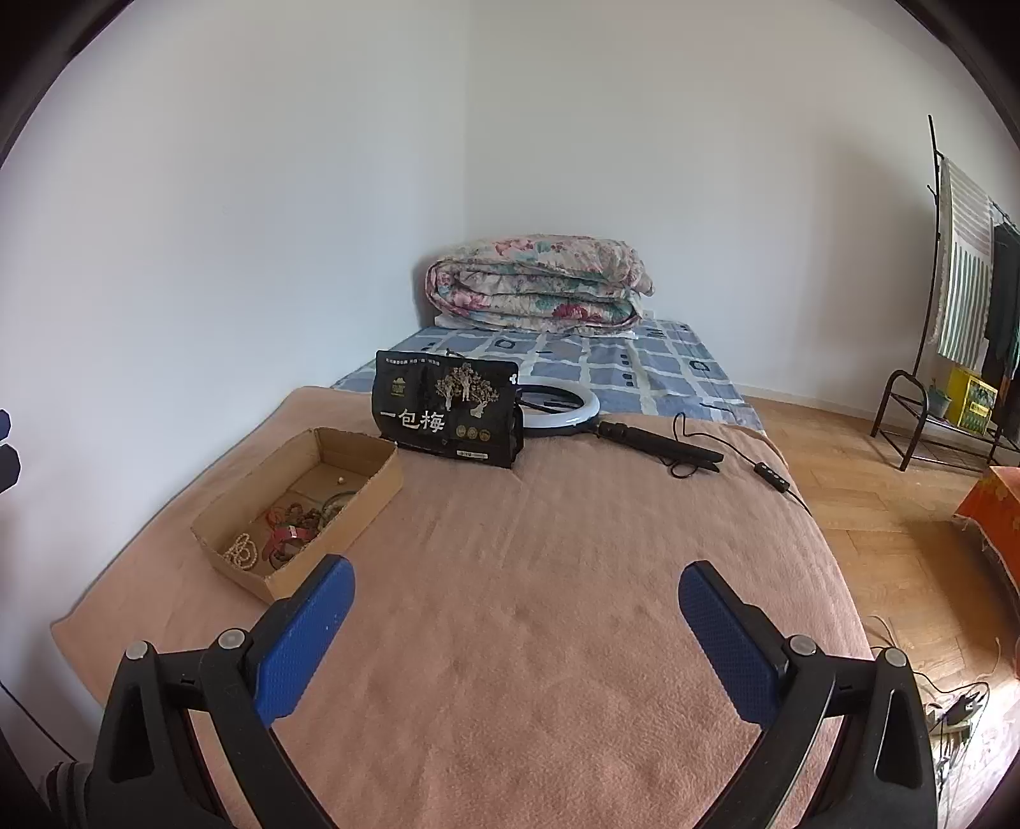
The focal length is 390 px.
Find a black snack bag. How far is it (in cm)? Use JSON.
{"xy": [454, 407], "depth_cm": 56.4}
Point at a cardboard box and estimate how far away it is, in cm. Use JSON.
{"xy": [303, 473], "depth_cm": 52.6}
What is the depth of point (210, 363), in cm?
53.1
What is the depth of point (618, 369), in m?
0.981
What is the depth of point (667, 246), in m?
1.437
